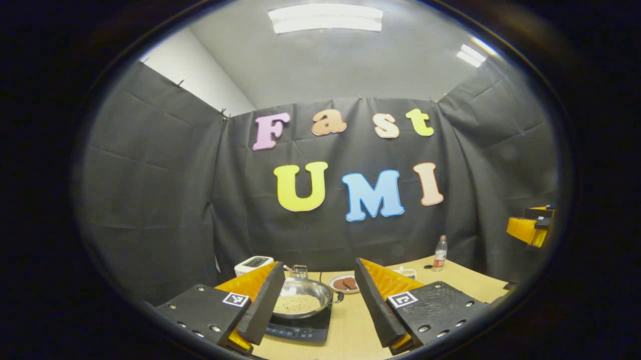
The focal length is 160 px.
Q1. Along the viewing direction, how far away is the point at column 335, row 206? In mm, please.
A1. 941 mm

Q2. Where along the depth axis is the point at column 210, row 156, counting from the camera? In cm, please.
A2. 104.6 cm

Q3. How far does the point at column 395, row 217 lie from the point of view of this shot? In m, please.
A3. 0.883 m

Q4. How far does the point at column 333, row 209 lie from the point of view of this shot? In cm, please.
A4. 93.9 cm

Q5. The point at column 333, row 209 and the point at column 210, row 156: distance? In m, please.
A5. 1.050 m

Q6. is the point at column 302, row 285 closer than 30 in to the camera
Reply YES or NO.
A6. YES

